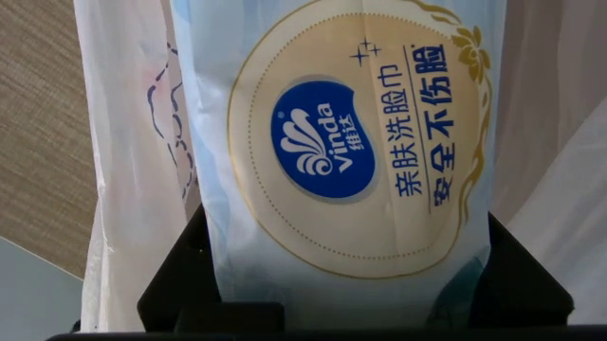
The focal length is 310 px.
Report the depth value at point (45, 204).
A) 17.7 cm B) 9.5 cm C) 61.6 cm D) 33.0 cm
A
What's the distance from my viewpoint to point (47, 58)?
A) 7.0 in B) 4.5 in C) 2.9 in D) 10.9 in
A
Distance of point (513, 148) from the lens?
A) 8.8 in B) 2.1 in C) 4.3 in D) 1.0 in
A
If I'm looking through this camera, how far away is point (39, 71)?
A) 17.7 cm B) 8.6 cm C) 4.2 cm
A
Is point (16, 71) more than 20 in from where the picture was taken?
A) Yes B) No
B
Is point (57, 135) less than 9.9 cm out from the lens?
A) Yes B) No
B
